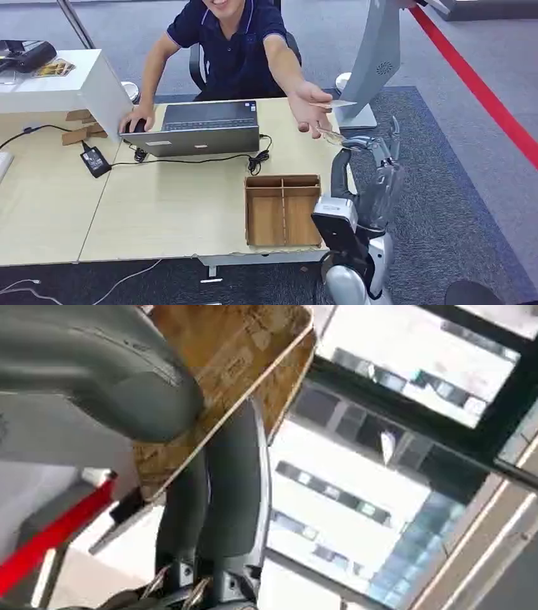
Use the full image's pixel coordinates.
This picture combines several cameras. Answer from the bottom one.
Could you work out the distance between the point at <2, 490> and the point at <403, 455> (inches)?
They're about 103.8in apart.
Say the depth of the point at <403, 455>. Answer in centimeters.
I'd estimate 394.0cm.
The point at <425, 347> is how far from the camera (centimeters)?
I'd estimate 350.9cm.
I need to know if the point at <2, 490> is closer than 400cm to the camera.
Yes
